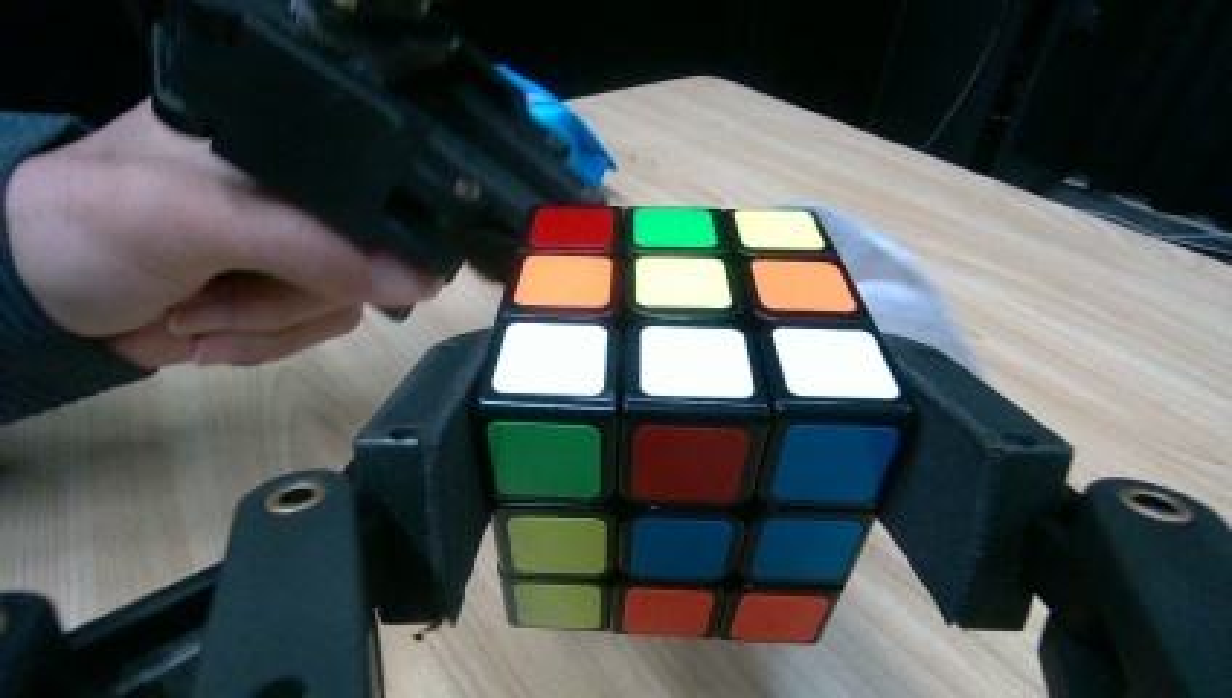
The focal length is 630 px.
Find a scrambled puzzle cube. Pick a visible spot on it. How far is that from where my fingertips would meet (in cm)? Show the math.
Where the fingertips would meet: at (665, 385), depth ~ 11.2 cm
Scrambled puzzle cube: at (695, 414), depth ~ 6.9 cm
Forward = object depth - fingertip depth = 6.9 - 11.2 = -4.3 cm
Right of the fingertips ~ 0.0 cm
Down from the fingertips ~ 0.1 cm
Distance = sqrt(forward**2 + right**2 + down**2) = sqrt((-4.3)**2 + 0.0**2 + 0.1**2) = 4.3 cm
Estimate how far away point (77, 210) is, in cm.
14.2
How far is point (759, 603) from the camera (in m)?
0.090
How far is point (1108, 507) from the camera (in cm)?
5.8
